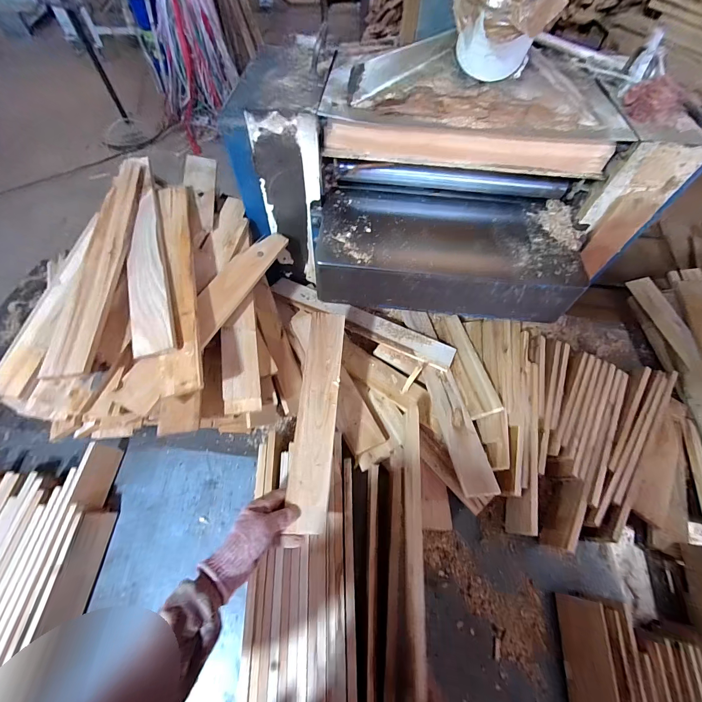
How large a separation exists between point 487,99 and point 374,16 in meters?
1.524

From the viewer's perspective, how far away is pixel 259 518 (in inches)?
17.78

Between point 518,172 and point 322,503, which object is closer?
point 322,503

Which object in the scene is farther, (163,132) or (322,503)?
(163,132)

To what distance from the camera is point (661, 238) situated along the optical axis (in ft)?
5.439

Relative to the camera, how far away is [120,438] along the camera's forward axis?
66.7 centimetres

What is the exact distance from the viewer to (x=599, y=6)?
1.280 m

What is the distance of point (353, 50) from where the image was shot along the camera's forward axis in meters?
0.686

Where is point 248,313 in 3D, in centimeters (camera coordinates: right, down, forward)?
(-21.5, -8.0, 66.6)

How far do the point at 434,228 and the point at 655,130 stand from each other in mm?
399

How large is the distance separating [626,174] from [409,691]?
916 millimetres

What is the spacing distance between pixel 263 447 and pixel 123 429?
275mm

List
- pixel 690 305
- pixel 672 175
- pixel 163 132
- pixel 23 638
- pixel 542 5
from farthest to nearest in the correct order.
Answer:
pixel 163 132
pixel 690 305
pixel 672 175
pixel 23 638
pixel 542 5

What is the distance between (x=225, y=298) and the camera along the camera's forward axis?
0.634 metres

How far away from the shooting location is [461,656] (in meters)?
0.531

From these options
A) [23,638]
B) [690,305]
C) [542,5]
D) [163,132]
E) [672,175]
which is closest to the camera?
[542,5]

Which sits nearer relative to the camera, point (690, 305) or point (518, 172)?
point (518, 172)

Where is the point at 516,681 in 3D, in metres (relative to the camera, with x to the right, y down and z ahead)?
(0.269, 0.538, 0.516)

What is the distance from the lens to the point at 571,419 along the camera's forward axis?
672 millimetres

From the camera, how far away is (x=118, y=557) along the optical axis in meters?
0.590

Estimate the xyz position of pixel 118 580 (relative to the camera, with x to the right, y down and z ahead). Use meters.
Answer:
(-0.421, 0.415, 0.573)

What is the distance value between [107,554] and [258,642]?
1.100 ft

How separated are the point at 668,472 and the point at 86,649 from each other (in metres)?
1.135
